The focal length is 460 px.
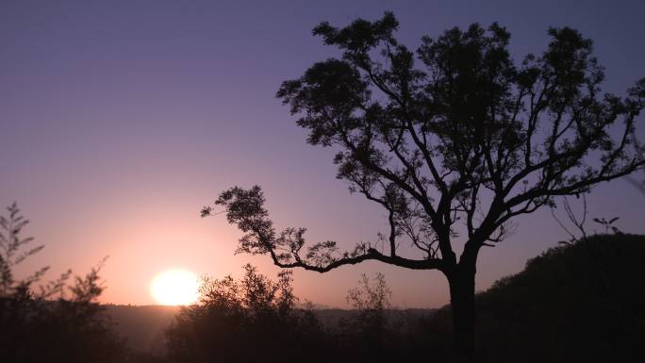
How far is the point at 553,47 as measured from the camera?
1838cm

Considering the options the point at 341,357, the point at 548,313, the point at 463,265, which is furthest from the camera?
the point at 548,313

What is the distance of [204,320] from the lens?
16.3m

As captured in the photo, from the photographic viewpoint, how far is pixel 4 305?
6832 millimetres

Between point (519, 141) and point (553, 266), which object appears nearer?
point (519, 141)

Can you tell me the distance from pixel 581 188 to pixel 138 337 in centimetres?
5905

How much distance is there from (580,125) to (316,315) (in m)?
13.0

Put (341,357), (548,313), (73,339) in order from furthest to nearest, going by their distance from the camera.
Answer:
(548,313), (341,357), (73,339)

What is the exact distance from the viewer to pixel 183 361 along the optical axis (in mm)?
15180

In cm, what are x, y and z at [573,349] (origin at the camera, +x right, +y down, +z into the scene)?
(987, 659, 1800)

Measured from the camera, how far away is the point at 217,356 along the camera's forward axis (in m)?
14.7

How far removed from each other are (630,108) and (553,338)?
9.88m

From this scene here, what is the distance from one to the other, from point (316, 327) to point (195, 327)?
4.27m

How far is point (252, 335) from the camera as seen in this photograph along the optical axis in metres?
15.0

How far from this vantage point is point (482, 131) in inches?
720

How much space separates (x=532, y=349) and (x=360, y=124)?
11.4 meters

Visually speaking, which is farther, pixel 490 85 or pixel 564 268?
pixel 564 268

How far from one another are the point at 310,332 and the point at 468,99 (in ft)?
35.5

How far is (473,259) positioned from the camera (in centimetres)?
1828

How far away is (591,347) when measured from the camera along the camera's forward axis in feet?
59.2

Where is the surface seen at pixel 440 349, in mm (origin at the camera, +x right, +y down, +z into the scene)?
(4481, 6355, 17359)

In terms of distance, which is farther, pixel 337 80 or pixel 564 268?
pixel 564 268

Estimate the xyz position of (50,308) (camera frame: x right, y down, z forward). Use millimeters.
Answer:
(-4508, 2110, 7598)
